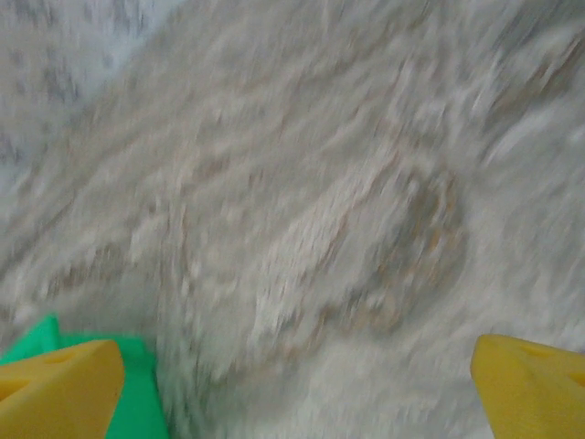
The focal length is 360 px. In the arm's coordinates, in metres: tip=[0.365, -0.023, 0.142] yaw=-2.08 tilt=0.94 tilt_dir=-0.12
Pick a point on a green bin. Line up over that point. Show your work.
Green bin: pixel (137, 402)
Spot straight below the gripper: (404, 360)
Gap right in the picture ≈ -0.177 m
Gap up in the picture ≈ -0.022 m
Picture right, in the arm's axes = (cos(yaw), sin(yaw)) = (cos(-2.08), sin(-2.08)) = (-0.487, -0.873)
Picture up, in the arm's axes = (-sin(yaw), cos(yaw)) = (0.873, -0.487)
Move = gap right * picture right + gap up * picture up = -0.177 * (-0.487, -0.873) + (-0.022) * (0.873, -0.487) = (0.067, 0.165) m
New position = tip + move = (0.365, -0.023) + (0.067, 0.165) = (0.432, 0.142) m
Distance to move = sqrt(0.067^2 + 0.165^2) = 0.178 m
Lined up to begin with (within 0.02 m)? 0.178 >= 0.02, so no
